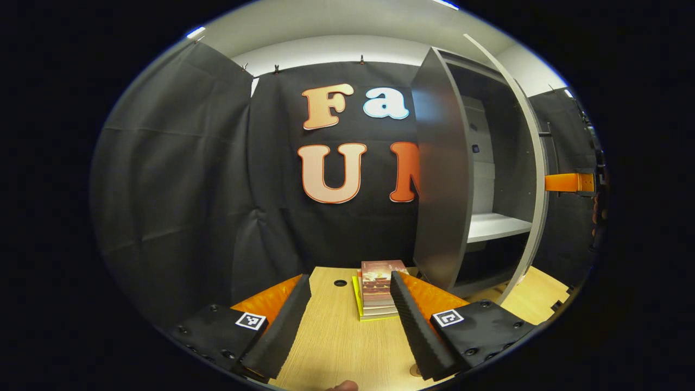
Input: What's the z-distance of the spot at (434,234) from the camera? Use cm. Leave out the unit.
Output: 50.2
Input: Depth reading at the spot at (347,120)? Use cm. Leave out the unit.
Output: 82.9
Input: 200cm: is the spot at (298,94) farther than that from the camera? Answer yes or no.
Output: no
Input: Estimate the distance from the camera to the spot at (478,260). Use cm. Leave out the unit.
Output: 51.2
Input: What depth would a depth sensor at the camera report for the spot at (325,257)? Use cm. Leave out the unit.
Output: 89.4
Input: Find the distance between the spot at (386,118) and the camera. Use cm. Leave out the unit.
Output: 81.5
